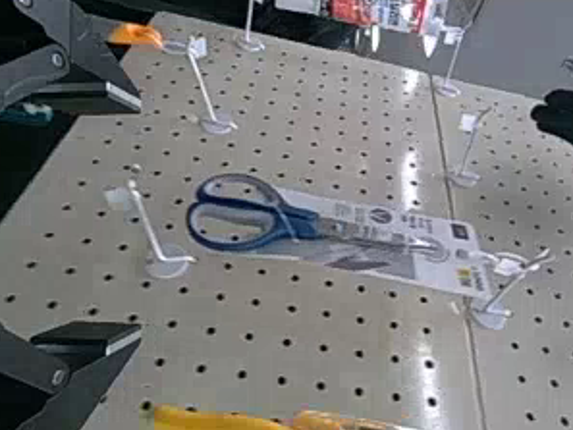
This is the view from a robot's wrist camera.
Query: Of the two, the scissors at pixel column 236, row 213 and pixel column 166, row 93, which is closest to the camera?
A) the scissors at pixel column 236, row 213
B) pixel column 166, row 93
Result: A
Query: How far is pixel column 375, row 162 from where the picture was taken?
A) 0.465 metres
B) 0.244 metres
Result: A
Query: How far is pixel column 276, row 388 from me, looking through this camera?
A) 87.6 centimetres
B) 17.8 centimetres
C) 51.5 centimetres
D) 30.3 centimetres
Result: D
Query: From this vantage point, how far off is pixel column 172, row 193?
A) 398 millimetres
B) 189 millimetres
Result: A
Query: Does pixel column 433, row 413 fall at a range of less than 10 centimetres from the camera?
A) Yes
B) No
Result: B
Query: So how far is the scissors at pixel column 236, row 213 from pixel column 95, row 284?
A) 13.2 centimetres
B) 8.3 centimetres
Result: A
